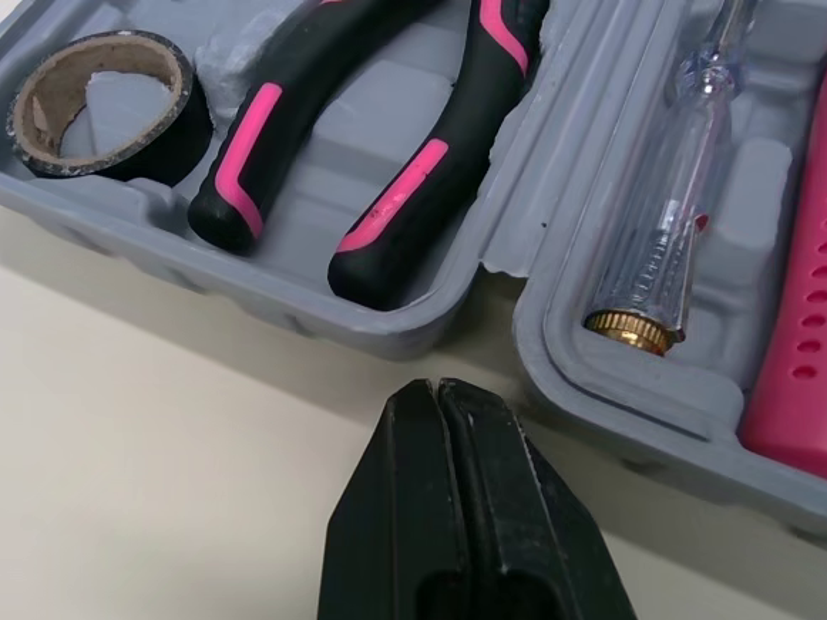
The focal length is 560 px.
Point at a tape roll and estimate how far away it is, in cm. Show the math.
Pixel: (170, 148)
Endpoints: (14, 100), (206, 110)
Span in pixels = √((206 − 14)² + (110 − 100)²) = 192 px
Real span ≈ 4.1 cm
Distance = focal length × real span / span in pixels = 560 × 4.1 / 192 = 12.0 cm
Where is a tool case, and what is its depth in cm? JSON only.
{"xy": [565, 155], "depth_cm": 9.3}
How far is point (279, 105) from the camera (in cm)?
10.7
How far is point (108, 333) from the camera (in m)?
0.111
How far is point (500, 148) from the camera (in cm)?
9.9
